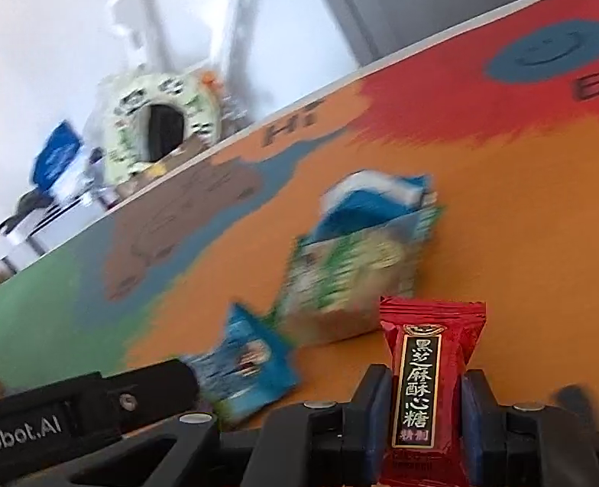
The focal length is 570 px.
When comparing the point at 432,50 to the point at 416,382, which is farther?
the point at 432,50

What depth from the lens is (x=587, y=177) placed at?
0.228m

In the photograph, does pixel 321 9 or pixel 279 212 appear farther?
pixel 321 9

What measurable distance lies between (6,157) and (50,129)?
0.269 m

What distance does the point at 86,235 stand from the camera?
1.852 feet

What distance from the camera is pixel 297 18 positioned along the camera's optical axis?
176.9cm

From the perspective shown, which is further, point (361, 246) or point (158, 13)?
point (158, 13)

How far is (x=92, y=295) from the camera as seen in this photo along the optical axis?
435 millimetres

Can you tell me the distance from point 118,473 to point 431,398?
0.071m

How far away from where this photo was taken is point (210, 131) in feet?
5.554

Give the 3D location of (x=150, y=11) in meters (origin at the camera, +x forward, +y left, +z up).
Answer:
(1.736, 0.520, 0.745)

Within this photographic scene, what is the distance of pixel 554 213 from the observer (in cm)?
22.3

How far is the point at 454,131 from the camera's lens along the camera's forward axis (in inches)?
12.60

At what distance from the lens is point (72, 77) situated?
1918 millimetres

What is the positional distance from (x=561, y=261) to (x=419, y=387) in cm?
11.0

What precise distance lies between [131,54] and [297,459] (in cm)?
190.6

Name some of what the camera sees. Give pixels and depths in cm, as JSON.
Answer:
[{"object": "green-and-white snack pack", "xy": [348, 274], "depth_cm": 22.9}, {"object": "blue-topped packet", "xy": [369, 197], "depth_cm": 25.7}, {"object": "red candy packet", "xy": [429, 396], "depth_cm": 12.2}, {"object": "small blue snack packet", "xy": [247, 365], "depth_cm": 23.0}]

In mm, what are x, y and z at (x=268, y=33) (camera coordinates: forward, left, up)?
(1801, 122, 685)
